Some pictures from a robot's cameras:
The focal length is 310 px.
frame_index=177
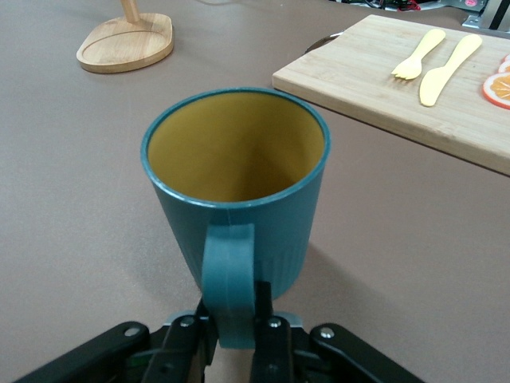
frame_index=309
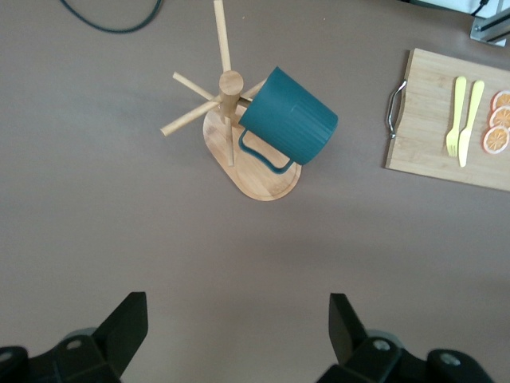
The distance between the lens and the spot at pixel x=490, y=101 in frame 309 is 631 mm.
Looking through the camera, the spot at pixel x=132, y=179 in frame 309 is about 582 mm away.
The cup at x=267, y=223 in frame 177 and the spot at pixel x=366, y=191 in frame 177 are 150 mm apart.
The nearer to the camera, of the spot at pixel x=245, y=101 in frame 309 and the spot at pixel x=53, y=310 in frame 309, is the spot at pixel x=245, y=101 in frame 309.
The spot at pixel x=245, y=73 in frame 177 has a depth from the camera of 390 mm.
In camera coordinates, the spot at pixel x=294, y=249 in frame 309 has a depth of 637 mm.
